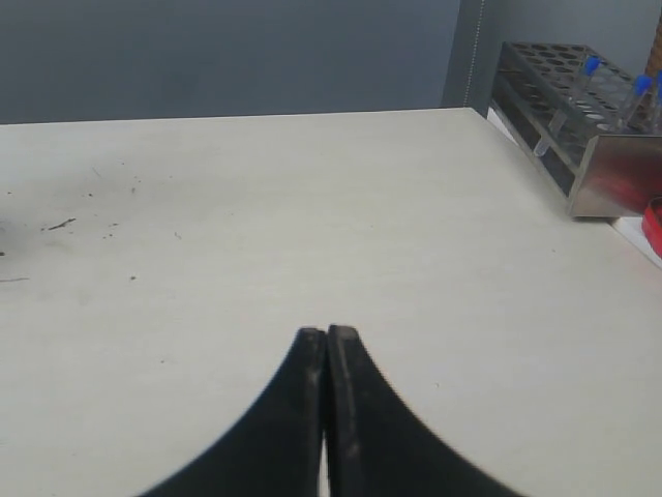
The estimated depth of the point at 437,228 from the camera is 47 centimeters.
Measured from the camera, the point at 440,426 is 30 centimeters away.
The photo places the point at 604,114 at a depth of 48 centimeters.
The Euclidean distance from the point at 521,337 to the point at 440,426 measures 10 centimeters.
The depth gap between the point at 521,337 and the farther point at 57,196 is 12 centimeters.
From the point at 437,228 to the point at 604,114 it is 19 centimeters.
